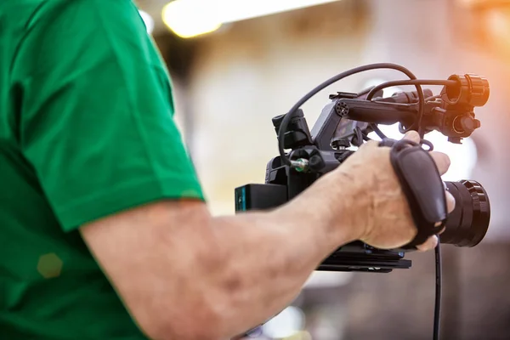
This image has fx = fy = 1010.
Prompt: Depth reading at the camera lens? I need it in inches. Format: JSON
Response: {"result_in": 45.9}

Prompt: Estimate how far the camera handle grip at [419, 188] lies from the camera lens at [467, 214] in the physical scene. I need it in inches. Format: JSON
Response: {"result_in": 7.8}

